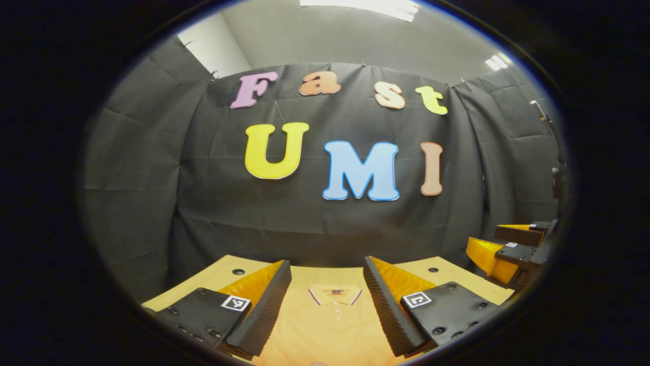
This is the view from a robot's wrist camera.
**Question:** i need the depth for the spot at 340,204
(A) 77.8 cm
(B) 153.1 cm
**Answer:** A

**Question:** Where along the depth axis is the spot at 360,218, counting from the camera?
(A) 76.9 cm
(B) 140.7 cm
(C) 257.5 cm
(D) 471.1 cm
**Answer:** A

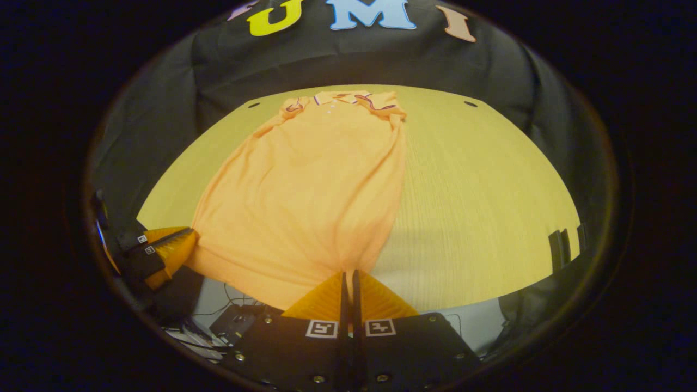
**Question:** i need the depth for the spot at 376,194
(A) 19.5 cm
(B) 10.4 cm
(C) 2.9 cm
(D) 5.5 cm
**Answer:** A

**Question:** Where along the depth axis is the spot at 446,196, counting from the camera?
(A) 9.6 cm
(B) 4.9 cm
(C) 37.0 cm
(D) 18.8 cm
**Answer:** D

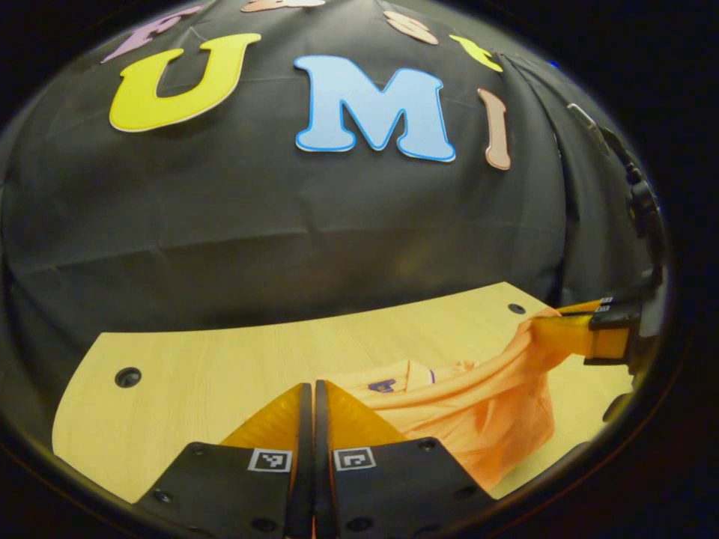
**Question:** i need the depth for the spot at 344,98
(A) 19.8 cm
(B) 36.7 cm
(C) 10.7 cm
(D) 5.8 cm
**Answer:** B

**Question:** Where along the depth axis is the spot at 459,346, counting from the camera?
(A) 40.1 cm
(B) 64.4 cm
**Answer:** A

